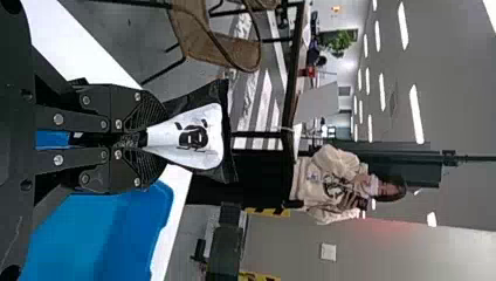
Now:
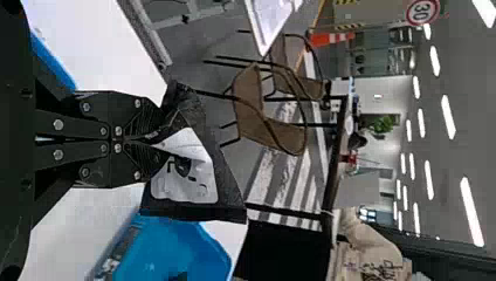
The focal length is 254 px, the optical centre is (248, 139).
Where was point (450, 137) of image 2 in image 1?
[404, 48]
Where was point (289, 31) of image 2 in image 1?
out of view
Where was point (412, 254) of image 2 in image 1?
[366, 159]
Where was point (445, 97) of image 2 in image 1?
[401, 6]
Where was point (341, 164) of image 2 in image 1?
[300, 79]
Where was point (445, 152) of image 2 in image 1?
[398, 63]
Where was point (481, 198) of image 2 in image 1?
[425, 102]
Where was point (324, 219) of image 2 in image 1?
[285, 136]
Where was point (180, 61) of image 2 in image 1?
out of view
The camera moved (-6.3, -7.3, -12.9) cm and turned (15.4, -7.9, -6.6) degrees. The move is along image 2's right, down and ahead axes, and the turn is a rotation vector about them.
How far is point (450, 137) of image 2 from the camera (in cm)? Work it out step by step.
In image 1: (404, 48)
Lens distortion: small
Without the rotation = (404, 48) rotated by (-15.4, 7.9, 6.6) degrees = (453, 136)
Disparity in x = 453 - 450 = 3 px, too small to triangulate
Estimated depth ≈ 530.4 cm
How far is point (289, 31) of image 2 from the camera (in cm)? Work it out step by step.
In image 1: out of view, so can't triangulate
Estimated depth ≈ 406.7 cm
